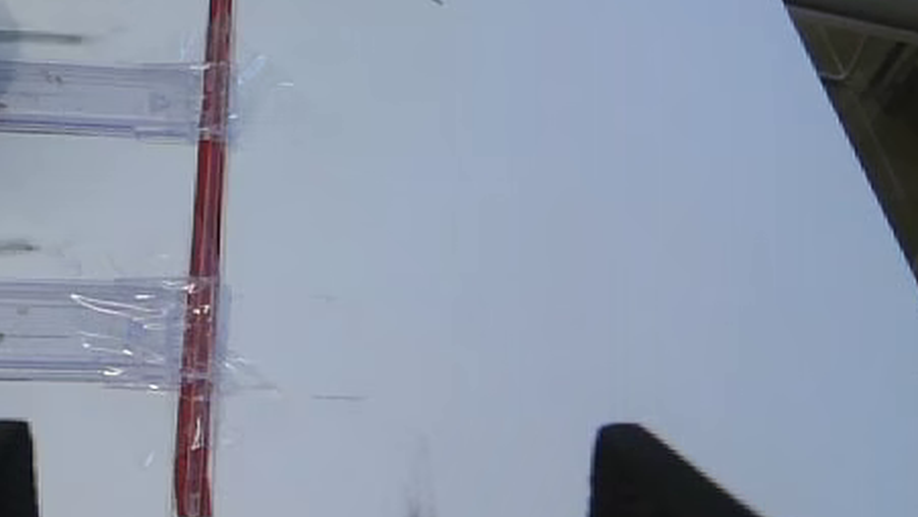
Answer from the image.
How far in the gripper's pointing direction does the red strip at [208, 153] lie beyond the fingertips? 10.7 inches.
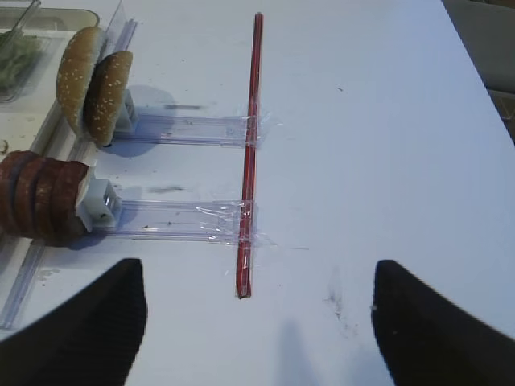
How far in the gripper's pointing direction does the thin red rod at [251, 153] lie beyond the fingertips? 10.6 inches.
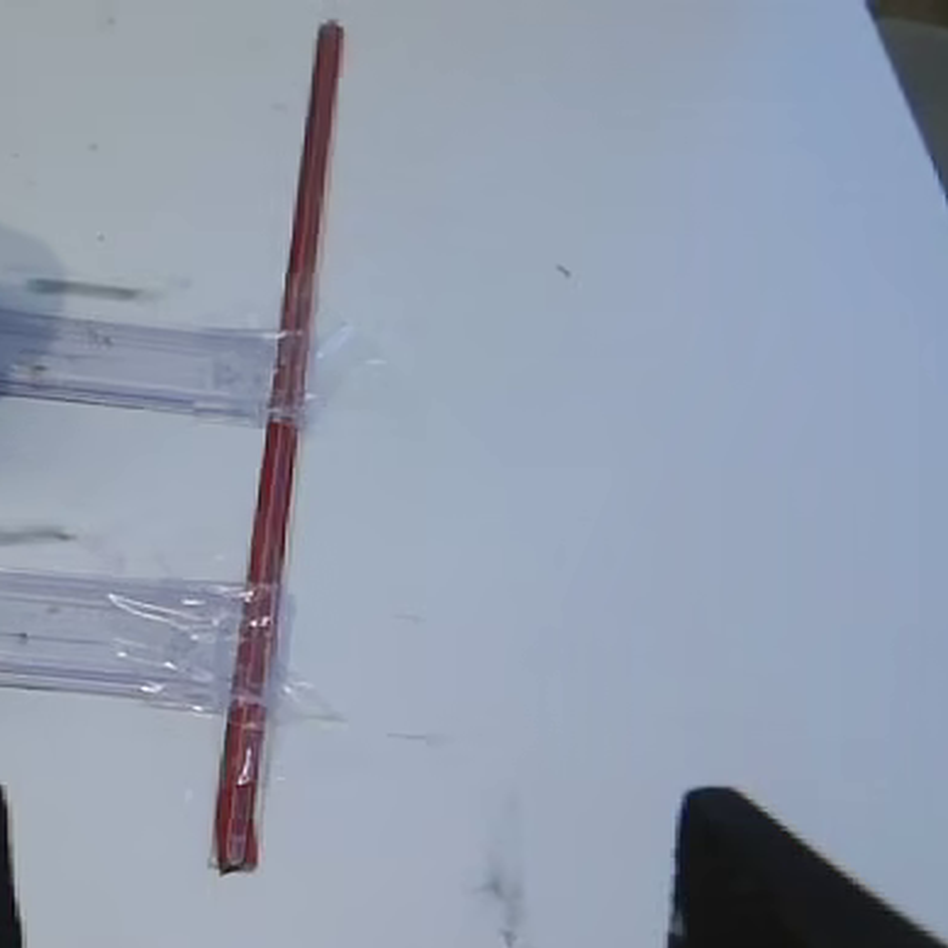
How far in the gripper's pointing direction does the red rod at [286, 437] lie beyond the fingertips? 11.0 inches.
